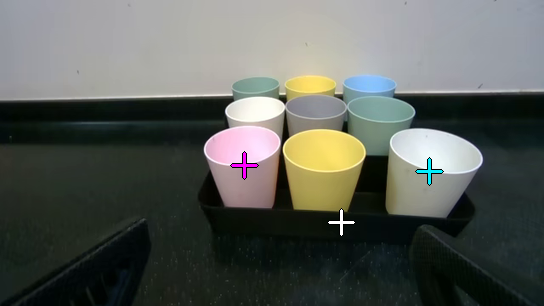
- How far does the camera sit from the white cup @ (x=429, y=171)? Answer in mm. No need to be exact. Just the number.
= 234
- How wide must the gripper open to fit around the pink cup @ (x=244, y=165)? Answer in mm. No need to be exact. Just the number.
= 66
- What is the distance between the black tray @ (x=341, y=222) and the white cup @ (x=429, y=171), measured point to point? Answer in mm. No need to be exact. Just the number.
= 90
